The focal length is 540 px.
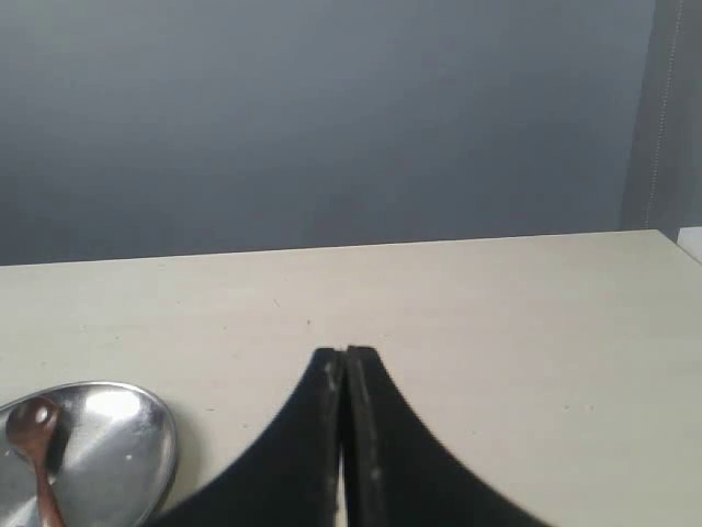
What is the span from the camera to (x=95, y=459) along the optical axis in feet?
1.378

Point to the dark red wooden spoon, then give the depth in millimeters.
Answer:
[41, 455], 414 millimeters

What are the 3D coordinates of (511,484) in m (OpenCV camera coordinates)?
(0.112, 0.169, 0.378)

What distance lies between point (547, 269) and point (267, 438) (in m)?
0.614

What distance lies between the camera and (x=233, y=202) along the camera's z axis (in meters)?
0.923

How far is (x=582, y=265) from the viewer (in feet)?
2.114

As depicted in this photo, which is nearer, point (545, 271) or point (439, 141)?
point (545, 271)

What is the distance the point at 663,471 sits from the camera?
0.379 meters

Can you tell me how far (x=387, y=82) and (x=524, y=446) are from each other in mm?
607

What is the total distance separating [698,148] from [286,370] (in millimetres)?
737

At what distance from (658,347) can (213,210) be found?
0.687 metres

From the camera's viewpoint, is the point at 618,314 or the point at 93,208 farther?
the point at 93,208

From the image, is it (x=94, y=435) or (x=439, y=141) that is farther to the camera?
(x=439, y=141)

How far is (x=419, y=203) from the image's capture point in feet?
3.096

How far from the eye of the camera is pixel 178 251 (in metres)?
0.955

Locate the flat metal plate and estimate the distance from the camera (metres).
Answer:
[122, 445], 0.429 metres

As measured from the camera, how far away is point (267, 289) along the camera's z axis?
0.648 metres

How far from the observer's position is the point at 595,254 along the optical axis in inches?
26.27

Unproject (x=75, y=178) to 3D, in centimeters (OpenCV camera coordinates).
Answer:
(-45.5, -10.4, 90.4)
